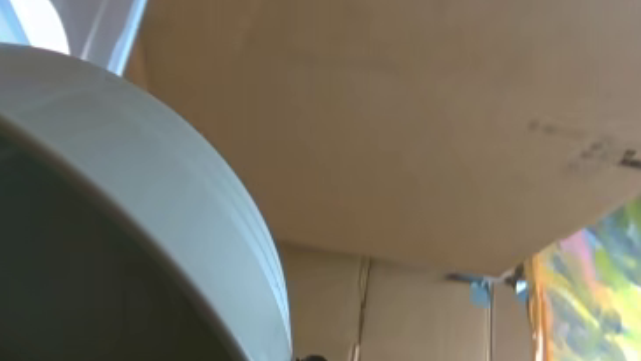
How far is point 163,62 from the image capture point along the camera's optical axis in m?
0.72

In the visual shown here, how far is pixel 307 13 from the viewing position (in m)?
0.61

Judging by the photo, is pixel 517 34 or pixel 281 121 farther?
pixel 281 121

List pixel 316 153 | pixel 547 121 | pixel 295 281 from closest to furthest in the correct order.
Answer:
pixel 547 121, pixel 316 153, pixel 295 281

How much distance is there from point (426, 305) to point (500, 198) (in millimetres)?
424

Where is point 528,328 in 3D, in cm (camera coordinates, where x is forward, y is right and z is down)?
(128.3, 45.7, 32.7)

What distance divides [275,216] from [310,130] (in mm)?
361

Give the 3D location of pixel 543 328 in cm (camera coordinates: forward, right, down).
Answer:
(127.5, 48.8, 32.5)

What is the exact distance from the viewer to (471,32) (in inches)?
23.93

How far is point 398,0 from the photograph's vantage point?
57.6cm

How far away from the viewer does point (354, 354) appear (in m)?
1.25

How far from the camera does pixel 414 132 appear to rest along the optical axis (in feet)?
2.61

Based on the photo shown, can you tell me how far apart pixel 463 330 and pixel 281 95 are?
30.54 inches

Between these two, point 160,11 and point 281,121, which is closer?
point 160,11

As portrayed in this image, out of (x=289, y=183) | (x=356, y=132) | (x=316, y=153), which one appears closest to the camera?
(x=356, y=132)

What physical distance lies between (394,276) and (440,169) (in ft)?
1.60

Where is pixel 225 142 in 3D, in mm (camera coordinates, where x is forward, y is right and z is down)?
(890, -151, -59)

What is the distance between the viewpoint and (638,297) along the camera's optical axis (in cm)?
131.5

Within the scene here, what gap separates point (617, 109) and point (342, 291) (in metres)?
0.75

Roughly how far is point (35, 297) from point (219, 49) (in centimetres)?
58.8

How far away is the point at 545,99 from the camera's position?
27.47 inches

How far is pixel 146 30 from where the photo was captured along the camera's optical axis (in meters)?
0.66

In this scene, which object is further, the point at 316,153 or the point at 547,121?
the point at 316,153
